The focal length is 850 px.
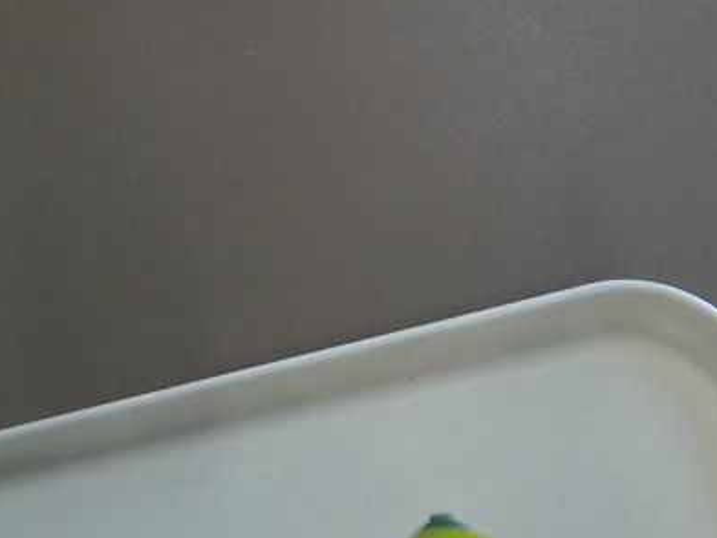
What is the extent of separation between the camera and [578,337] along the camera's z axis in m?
0.219

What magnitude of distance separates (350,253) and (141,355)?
0.212 feet

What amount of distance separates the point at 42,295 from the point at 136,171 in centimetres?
4.5

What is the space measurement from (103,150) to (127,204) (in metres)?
0.020

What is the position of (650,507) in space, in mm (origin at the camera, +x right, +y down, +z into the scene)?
(71, 58, 205)

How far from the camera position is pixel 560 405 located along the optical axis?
21.6 centimetres

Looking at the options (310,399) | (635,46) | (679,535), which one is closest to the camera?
(679,535)

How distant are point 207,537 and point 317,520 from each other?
0.029 meters

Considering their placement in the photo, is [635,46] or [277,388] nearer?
[277,388]

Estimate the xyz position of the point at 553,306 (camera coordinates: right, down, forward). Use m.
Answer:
(0.050, 0.010, 0.218)

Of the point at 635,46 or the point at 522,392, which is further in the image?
the point at 635,46

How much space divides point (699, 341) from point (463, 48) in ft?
0.355

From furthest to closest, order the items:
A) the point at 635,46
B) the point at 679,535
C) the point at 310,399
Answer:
1. the point at 635,46
2. the point at 310,399
3. the point at 679,535

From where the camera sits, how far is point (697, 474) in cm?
20.6

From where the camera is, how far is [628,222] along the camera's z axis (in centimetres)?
23.0

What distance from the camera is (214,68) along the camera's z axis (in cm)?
26.2

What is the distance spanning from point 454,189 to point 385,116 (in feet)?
0.103

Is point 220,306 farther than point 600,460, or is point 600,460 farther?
point 220,306

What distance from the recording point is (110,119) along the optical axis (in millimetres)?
261

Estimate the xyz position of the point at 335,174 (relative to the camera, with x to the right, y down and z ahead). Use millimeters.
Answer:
(-7, -27, 246)

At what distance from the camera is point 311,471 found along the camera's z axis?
0.218 metres

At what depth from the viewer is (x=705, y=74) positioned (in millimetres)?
241

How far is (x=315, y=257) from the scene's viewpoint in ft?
0.783
